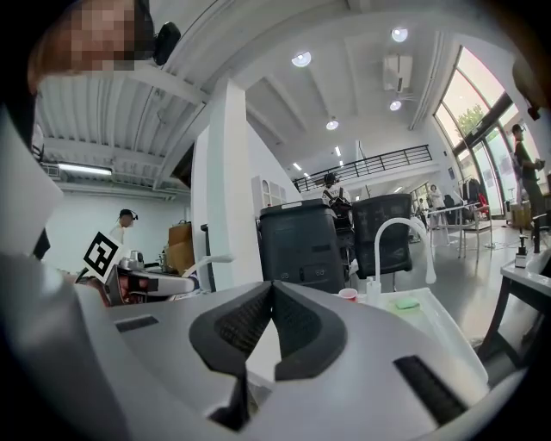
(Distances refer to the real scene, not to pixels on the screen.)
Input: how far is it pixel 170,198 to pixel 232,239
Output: About 384.8 cm.
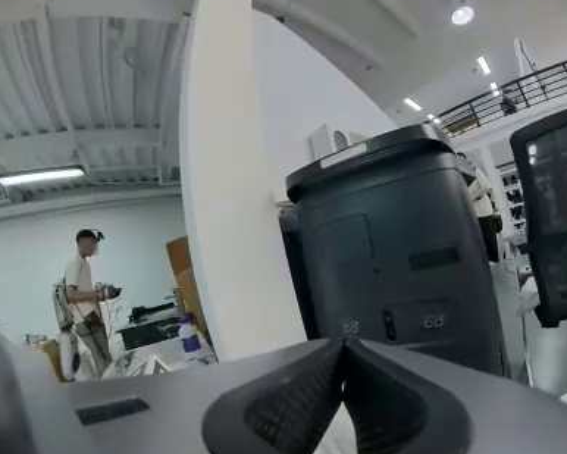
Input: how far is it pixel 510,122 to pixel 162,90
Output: About 591.9 cm.
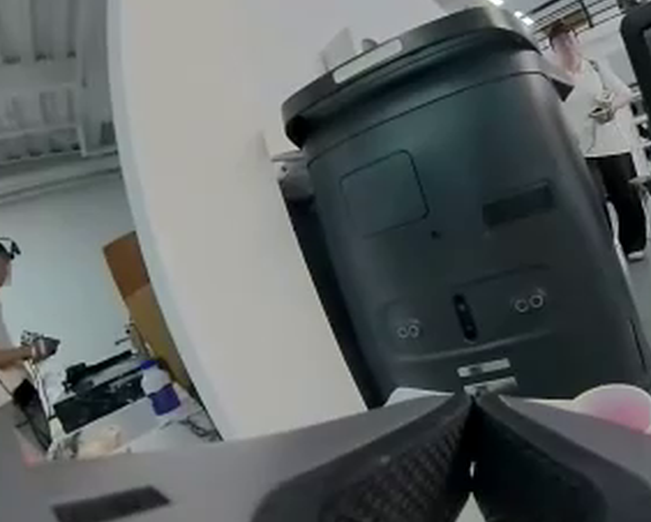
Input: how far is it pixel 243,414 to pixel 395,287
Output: About 33.7 cm.
